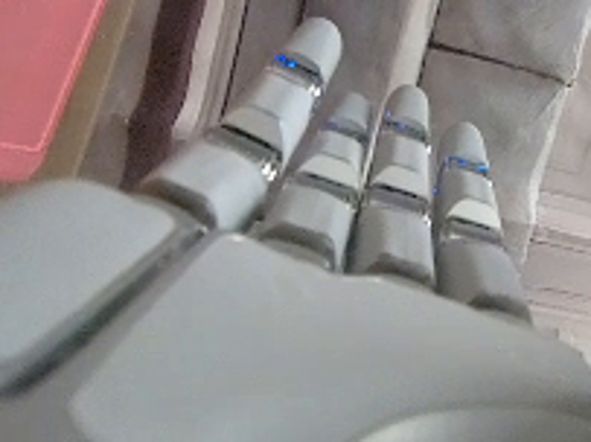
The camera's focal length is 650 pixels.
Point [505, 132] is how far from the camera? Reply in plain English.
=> Looks like 0.632 m.
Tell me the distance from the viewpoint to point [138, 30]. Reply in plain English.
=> About 0.624 m.
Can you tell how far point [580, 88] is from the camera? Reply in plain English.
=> 0.603 m or so.
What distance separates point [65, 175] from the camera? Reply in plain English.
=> Somewhere near 0.604 m.
